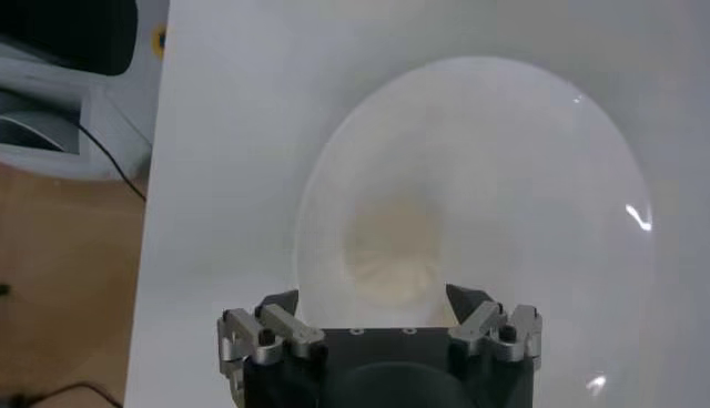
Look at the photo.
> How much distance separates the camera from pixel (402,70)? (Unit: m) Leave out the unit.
0.307
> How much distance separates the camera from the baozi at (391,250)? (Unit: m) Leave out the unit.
0.303
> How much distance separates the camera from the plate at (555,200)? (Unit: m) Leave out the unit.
0.325
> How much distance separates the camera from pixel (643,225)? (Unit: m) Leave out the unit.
0.321
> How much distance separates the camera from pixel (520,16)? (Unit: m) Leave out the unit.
0.323
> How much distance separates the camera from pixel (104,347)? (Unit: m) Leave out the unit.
0.962
